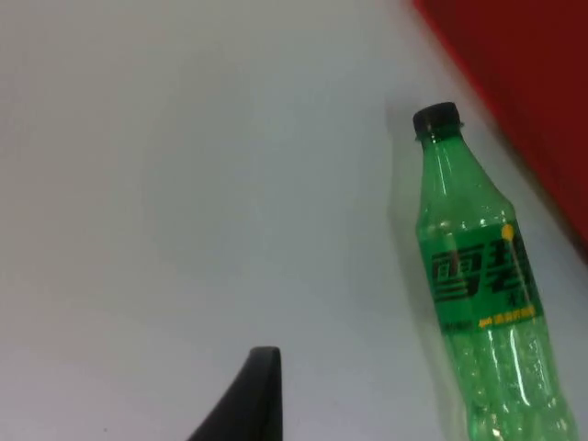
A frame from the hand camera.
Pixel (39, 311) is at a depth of 13.1 in.
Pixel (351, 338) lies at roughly 14.5 in from the camera.
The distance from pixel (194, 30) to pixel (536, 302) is 11.0 in.
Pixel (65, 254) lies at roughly 13.4 in from the camera.
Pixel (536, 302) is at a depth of 13.3 in.
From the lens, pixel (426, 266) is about 14.2 in away.
